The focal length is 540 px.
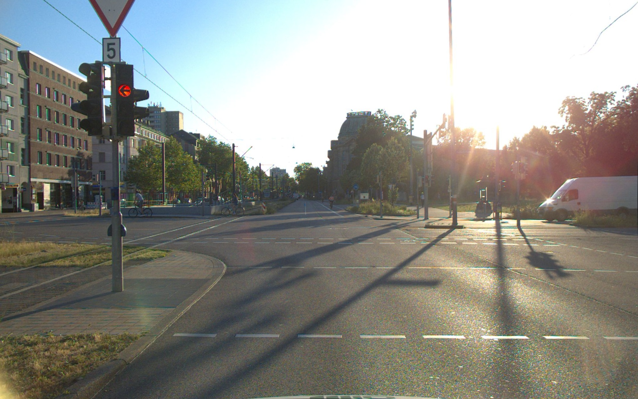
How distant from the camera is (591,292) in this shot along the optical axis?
29.0 feet

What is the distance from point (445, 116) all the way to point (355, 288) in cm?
2604

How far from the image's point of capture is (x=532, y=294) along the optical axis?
860 centimetres

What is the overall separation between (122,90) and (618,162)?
7608 cm

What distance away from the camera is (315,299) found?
816 cm

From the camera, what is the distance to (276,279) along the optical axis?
9.94m

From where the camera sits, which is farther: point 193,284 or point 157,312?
point 193,284

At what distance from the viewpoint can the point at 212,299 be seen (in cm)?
809

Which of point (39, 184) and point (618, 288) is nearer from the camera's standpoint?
point (618, 288)

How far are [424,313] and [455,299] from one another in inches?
42.6

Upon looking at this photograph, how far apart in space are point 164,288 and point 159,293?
488 millimetres

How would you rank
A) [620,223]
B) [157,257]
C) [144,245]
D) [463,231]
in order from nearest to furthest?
[157,257] < [144,245] < [463,231] < [620,223]

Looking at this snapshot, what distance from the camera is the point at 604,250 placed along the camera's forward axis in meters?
16.4

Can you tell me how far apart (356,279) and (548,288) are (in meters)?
3.38

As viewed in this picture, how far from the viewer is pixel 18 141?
6989cm

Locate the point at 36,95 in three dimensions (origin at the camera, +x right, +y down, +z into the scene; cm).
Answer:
(-4003, -1331, 7469)

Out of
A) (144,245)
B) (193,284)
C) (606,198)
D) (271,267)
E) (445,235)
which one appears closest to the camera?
(193,284)

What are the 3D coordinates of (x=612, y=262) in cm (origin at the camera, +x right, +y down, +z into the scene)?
(730, 159, 1359)

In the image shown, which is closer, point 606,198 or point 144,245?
point 144,245

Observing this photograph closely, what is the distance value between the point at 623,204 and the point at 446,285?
30697 millimetres

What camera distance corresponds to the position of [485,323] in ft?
21.9

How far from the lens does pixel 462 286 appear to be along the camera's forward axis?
31.1 feet

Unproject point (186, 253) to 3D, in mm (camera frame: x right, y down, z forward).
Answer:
(-3772, 1484, 14697)
